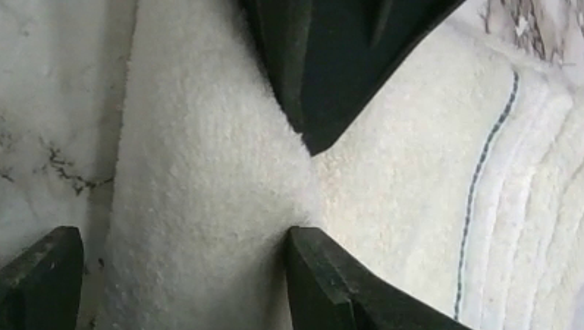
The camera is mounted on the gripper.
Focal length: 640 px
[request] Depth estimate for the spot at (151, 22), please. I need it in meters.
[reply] 0.150
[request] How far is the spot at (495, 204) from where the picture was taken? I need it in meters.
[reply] 0.233
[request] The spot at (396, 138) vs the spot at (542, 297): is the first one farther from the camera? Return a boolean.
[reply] false
